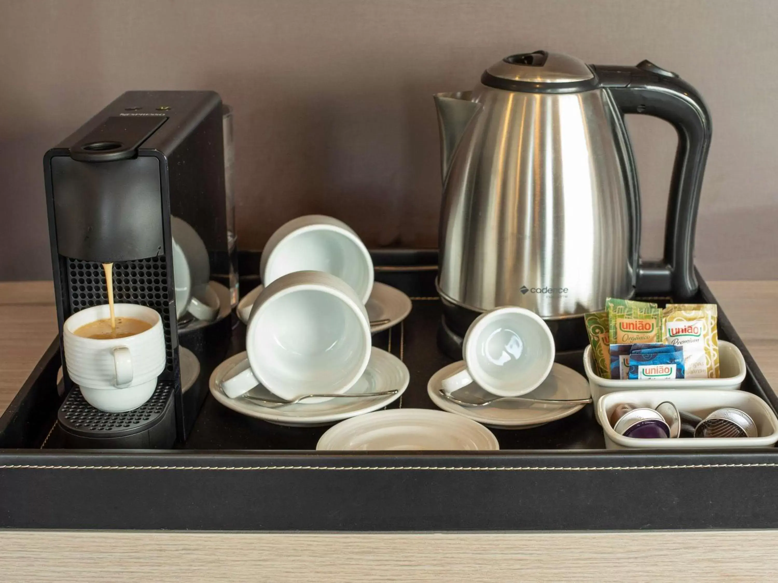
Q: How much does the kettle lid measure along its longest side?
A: 0.089 metres
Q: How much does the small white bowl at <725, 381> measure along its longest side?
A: 0.121 metres
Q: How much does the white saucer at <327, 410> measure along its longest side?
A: 0.151 metres
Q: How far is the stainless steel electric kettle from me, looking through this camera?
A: 1.022 metres
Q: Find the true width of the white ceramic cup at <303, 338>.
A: 0.106 metres
